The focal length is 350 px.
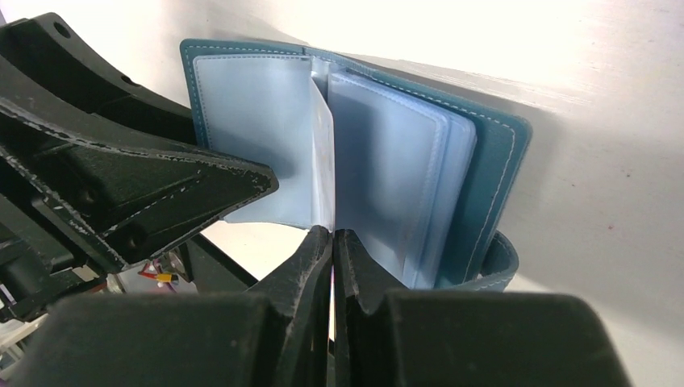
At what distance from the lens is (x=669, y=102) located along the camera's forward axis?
0.089 meters

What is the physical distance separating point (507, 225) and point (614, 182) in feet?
0.123

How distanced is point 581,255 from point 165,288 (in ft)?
1.688

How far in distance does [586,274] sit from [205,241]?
1.073 ft

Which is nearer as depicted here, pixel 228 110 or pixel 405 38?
pixel 405 38

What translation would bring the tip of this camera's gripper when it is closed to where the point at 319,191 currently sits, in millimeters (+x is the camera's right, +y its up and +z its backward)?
(-7, 19, -22)

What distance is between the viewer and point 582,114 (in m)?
0.101

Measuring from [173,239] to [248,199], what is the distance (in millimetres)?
41

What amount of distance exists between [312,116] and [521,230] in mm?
101

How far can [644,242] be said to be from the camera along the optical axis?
10.6 cm

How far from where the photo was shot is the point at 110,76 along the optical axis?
170 millimetres

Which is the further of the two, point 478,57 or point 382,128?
point 382,128

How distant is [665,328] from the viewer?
0.114 meters

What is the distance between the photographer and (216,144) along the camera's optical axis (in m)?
0.176

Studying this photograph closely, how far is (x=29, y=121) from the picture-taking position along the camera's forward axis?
0.119 meters

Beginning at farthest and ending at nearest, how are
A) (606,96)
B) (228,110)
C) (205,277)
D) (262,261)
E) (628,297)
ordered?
(205,277) → (262,261) → (228,110) → (628,297) → (606,96)

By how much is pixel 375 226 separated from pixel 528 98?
0.267 feet

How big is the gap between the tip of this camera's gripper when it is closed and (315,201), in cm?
3.2

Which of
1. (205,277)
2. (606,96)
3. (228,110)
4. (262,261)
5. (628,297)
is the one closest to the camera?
(606,96)

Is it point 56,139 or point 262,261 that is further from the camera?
point 262,261

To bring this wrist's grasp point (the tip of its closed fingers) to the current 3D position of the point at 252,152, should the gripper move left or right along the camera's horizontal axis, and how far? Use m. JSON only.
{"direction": "left", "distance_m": 0.041}

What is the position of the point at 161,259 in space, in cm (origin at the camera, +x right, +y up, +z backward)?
(-22.0, -8.3, -42.8)

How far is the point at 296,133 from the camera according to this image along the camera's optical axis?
169mm

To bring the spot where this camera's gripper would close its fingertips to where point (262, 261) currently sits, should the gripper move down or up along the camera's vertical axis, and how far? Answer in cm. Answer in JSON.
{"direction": "down", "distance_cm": 3.8}

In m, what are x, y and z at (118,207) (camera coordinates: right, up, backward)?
(-0.099, -0.007, -0.155)

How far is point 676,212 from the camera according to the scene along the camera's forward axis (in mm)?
98

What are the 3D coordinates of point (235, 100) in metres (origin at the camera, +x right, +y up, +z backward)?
(-0.049, 0.044, -0.165)
